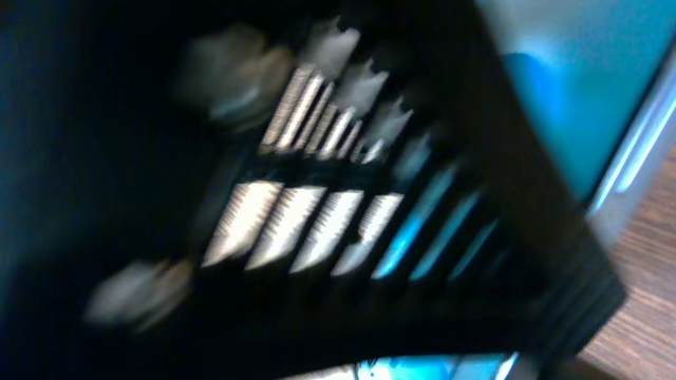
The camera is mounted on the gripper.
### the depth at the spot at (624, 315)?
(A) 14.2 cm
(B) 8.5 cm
A

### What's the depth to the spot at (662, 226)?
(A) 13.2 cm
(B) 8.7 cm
A

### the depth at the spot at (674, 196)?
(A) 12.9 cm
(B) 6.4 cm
A

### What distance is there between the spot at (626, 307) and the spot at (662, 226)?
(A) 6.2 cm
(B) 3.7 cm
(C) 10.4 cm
B

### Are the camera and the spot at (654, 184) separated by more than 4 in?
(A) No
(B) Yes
B

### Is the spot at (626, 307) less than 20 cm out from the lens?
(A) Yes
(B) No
A

